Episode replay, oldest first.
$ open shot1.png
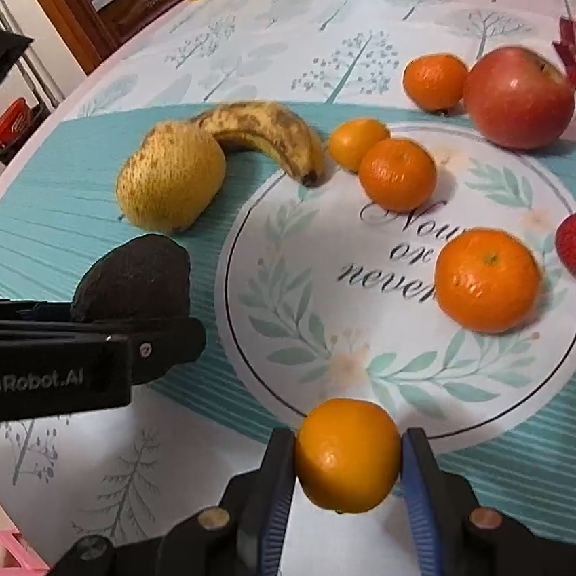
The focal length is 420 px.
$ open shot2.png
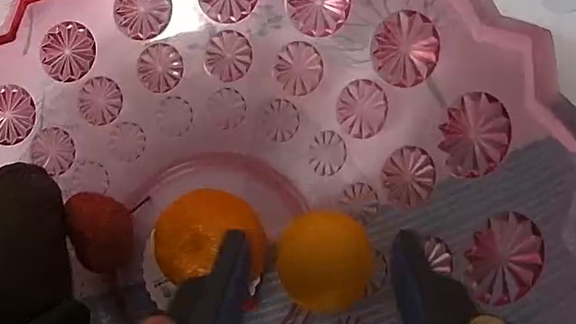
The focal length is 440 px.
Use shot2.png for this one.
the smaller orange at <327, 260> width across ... 3.4cm
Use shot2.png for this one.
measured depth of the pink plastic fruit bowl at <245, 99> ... 19.8cm
